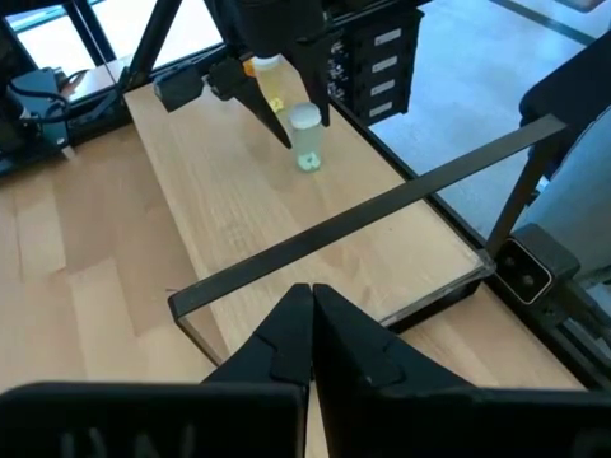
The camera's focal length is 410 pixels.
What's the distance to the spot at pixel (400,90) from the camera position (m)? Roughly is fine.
Approximately 0.72 metres.
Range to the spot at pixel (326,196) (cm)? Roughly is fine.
Roughly 37 centimetres from the viewpoint.
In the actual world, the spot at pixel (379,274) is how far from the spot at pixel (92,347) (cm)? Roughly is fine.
That's roughly 25 centimetres.
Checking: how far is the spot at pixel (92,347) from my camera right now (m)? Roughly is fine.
Approximately 0.35 metres.
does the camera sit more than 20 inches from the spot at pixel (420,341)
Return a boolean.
false
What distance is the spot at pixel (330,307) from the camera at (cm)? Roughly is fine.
It's about 9 centimetres away.
